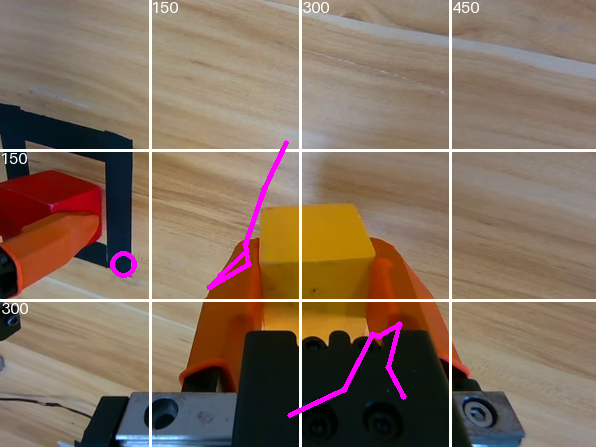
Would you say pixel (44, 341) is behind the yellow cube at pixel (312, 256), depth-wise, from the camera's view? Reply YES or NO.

YES

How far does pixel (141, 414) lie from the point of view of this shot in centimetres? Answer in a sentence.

Pixel (141, 414) sits about 7.7 cm away.

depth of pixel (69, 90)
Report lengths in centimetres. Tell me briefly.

About 22.1 cm.

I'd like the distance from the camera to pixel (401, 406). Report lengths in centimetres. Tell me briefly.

Roughly 6.7 cm from the viewpoint.

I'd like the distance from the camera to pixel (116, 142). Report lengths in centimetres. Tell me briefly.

22.7 cm from the camera.

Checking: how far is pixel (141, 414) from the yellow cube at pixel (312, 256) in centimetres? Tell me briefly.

Straight line: 7.0 cm.

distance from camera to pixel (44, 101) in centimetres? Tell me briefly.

Depth: 22.8 cm.

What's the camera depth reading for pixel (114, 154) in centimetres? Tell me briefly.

23.0 cm.

